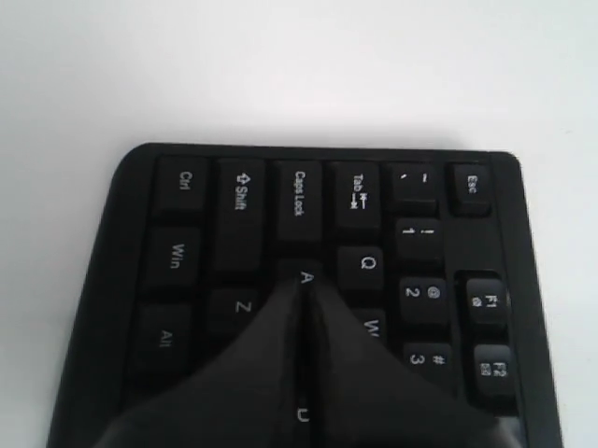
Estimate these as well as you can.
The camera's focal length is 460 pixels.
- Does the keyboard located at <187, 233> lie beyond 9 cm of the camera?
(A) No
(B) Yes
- B
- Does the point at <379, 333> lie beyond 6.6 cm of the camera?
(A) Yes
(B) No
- A
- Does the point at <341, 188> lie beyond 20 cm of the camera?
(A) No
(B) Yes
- A
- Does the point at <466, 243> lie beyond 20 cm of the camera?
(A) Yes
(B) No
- B
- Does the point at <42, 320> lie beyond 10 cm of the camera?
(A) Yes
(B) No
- A
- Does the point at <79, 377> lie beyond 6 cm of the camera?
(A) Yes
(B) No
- A
